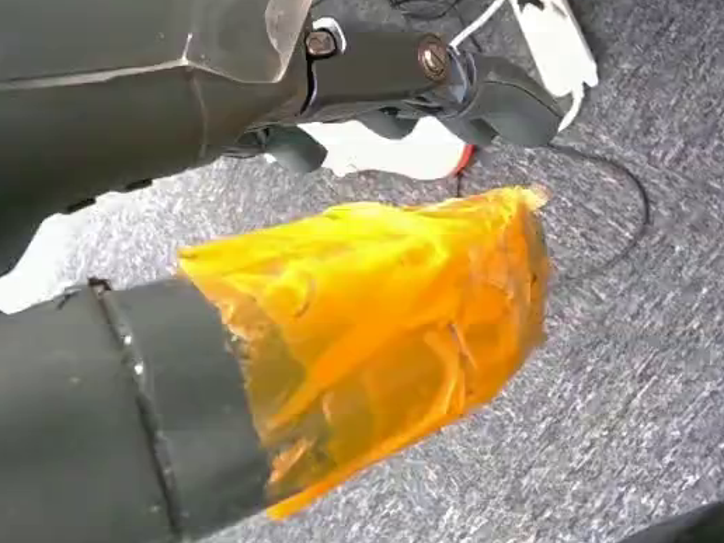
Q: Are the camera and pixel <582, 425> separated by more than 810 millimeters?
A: No
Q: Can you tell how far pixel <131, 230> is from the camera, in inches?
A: Pixel <131, 230> sits about 44.7 inches away.
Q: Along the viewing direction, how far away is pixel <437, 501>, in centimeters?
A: Close to 62.2 centimeters.
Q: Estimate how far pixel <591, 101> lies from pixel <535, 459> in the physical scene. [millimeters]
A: It's about 333 millimeters.
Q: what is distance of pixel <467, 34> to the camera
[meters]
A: It's 0.607 meters away.
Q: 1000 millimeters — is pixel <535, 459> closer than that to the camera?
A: Yes
